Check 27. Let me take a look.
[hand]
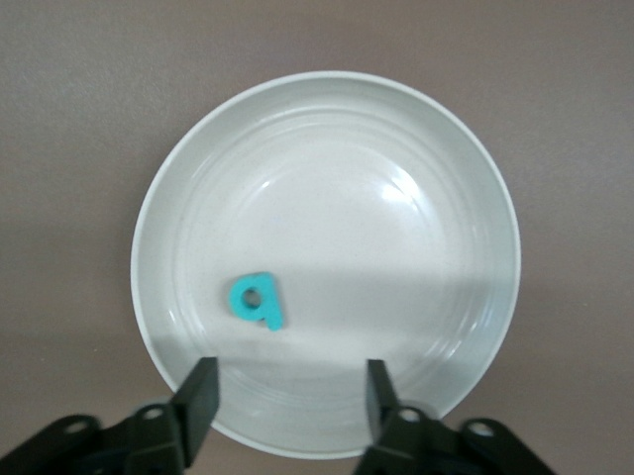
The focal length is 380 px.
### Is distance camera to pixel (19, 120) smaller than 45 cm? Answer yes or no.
yes

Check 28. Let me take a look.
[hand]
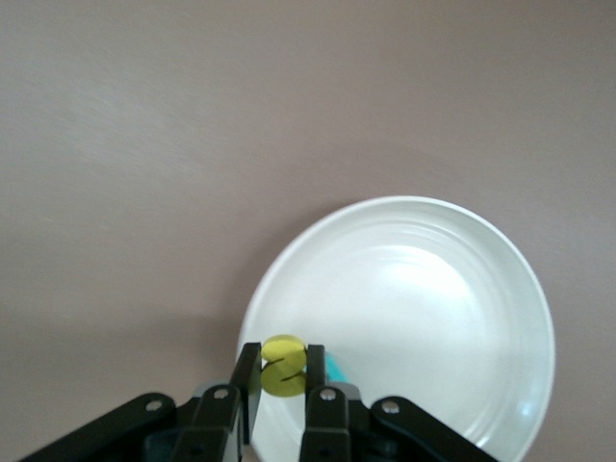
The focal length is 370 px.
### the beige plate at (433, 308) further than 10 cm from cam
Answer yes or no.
yes

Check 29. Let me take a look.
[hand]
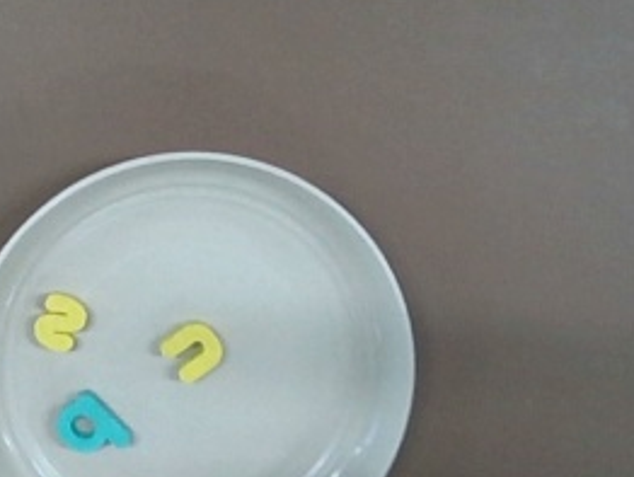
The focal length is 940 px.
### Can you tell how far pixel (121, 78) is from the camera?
40.3 cm

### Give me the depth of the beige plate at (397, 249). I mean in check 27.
21.5 cm

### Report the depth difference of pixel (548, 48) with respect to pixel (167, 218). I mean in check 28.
4.2 cm

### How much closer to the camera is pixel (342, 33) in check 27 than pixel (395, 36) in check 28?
4.6 cm

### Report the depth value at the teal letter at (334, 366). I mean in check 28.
23.3 cm

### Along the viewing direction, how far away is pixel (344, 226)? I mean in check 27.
21.1 cm

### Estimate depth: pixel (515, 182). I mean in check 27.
22.5 cm

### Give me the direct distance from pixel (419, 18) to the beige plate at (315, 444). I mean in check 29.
19.7 cm

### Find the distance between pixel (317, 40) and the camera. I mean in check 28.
24.2 cm

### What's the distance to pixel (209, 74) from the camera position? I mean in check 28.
23.1 cm

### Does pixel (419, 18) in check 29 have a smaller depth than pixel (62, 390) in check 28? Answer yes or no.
no

